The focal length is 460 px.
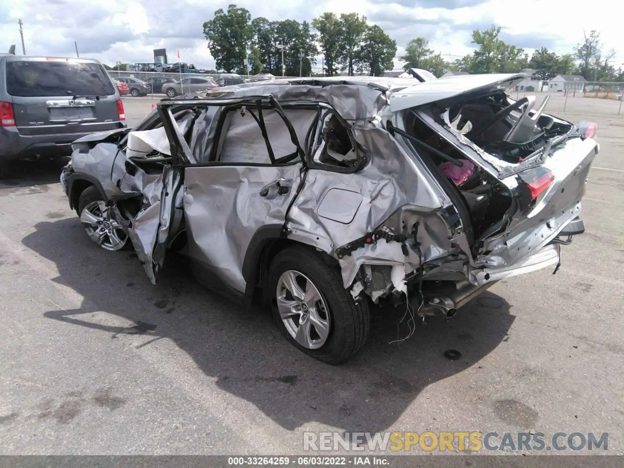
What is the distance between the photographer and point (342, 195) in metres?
2.89

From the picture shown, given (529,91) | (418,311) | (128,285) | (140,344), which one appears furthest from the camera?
(529,91)

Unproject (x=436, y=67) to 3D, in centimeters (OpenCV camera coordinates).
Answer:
(1938, -2601, 7119)

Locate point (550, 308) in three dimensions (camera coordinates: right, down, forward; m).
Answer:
(2.04, 0.64, 3.91)

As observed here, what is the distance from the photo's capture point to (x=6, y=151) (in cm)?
726

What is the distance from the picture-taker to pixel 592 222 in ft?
19.7

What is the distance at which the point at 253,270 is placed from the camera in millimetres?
3393

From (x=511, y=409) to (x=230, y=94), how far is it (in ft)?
10.3

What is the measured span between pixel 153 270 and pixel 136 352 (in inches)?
29.9

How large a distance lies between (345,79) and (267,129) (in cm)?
72

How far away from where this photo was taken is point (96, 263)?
16.0 feet

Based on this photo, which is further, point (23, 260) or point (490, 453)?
point (23, 260)

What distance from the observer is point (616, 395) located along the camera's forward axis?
2861 millimetres

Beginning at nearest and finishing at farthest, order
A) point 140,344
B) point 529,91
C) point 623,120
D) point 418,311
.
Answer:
point 418,311 < point 140,344 < point 623,120 < point 529,91

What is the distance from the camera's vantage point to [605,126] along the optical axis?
17922 millimetres

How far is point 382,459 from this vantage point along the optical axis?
2.43 m

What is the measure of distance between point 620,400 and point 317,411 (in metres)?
1.87

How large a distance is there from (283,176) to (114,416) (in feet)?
6.07

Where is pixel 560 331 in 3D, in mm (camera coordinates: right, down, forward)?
(1938, 760, 3566)

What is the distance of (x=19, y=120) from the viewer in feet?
23.6

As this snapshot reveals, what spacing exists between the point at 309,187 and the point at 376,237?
0.62 meters

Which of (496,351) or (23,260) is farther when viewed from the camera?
(23,260)
